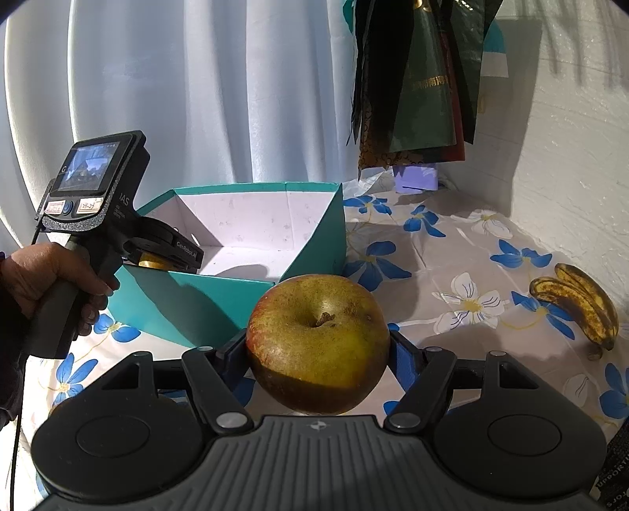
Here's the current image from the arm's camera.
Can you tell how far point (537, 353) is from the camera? 23.1 cm
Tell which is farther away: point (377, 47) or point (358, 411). point (377, 47)
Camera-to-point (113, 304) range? 30.3 cm
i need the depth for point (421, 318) 29.8 cm
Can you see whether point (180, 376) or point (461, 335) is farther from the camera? point (461, 335)
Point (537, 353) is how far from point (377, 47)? 38.9 cm
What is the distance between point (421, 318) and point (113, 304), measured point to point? 37.1 cm
